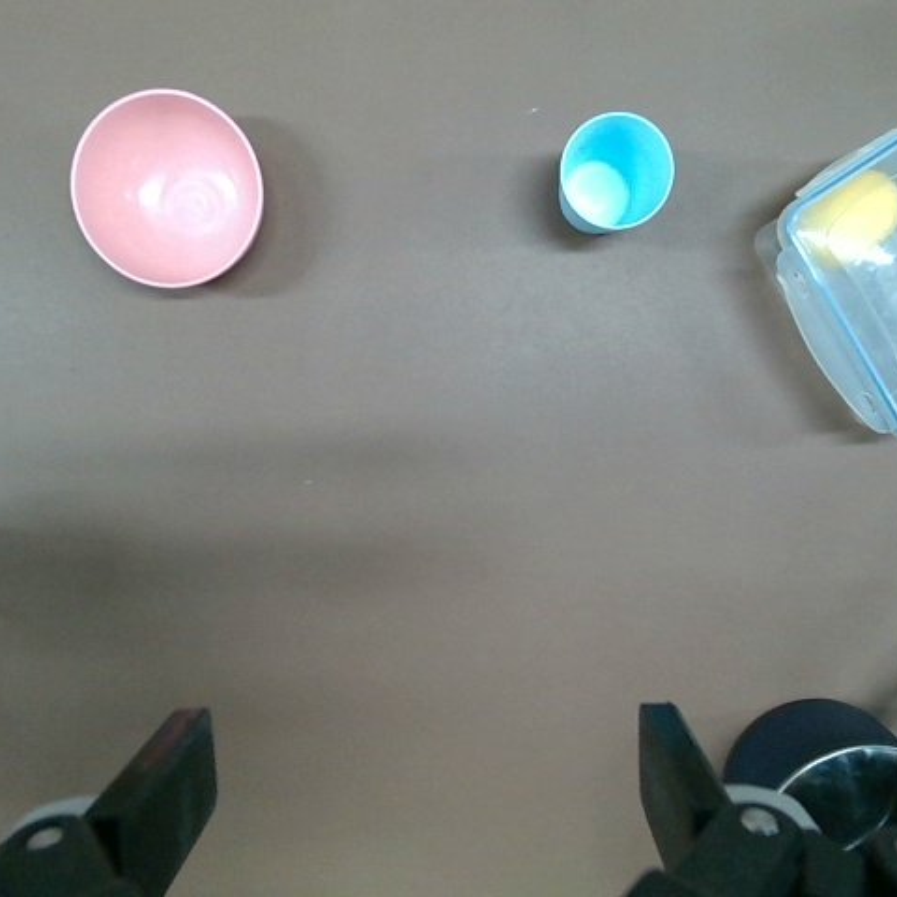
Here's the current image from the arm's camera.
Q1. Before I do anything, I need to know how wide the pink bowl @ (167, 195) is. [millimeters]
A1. 133 millimeters

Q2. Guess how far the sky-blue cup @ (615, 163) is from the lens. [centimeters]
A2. 54.3 centimeters

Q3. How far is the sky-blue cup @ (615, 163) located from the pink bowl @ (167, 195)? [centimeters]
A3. 33.9 centimeters

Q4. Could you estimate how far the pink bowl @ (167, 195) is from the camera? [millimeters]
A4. 541 millimeters

